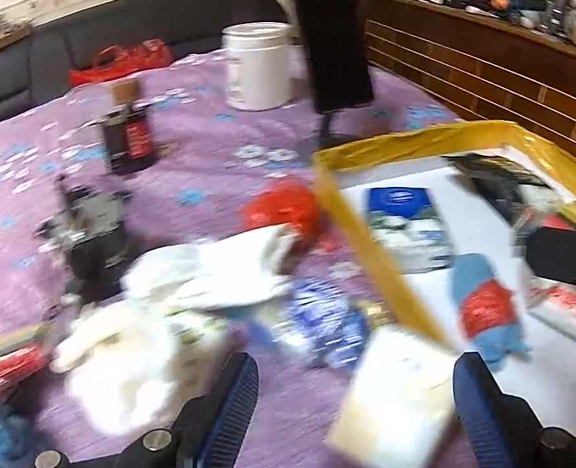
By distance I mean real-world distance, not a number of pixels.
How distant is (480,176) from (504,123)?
0.360ft

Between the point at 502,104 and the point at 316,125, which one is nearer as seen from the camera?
the point at 316,125

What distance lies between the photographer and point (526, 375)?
19.0cm

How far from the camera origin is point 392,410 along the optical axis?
0.154 meters

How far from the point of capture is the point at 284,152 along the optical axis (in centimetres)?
41.1

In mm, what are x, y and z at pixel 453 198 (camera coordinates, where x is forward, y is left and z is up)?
(327, -143, 32)

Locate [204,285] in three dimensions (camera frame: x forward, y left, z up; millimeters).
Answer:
(238, 51, -30)

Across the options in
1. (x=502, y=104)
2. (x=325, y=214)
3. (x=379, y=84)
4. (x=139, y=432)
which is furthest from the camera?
(x=502, y=104)

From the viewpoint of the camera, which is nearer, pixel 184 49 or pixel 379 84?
pixel 379 84

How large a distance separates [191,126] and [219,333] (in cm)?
32.8

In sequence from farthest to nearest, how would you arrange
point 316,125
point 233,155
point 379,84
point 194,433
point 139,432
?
point 379,84 → point 316,125 → point 233,155 → point 139,432 → point 194,433

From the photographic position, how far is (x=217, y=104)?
524 millimetres

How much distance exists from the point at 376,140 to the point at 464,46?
0.842m

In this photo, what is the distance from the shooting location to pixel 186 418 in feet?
0.282

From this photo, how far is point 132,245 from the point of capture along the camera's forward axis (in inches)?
11.04

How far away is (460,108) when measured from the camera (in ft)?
3.381

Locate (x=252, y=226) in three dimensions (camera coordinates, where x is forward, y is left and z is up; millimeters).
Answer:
(278, 24, 5)

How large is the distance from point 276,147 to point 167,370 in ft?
1.000

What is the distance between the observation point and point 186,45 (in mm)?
1387

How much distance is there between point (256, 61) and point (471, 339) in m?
0.400

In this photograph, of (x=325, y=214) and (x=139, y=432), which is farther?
(x=325, y=214)

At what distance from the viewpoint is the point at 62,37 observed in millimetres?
1180

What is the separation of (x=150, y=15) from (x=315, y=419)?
61.71 inches
